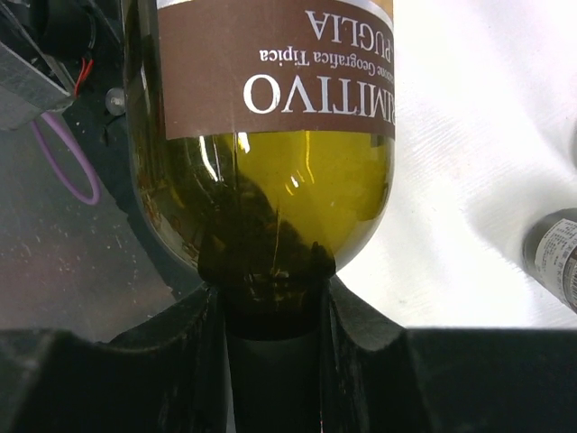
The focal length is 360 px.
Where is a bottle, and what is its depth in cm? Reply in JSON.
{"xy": [261, 99], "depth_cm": 8.1}
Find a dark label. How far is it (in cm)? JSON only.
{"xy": [251, 65], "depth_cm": 8.0}
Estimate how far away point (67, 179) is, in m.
0.431
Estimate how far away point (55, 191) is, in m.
0.440
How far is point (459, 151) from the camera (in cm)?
31.1
